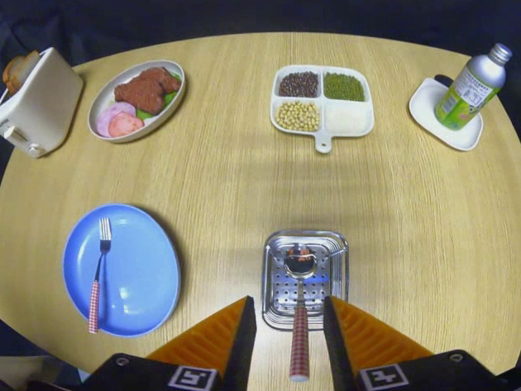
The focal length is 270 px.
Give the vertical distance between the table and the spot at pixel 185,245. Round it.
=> ~0 inches
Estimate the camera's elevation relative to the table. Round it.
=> ~13 inches
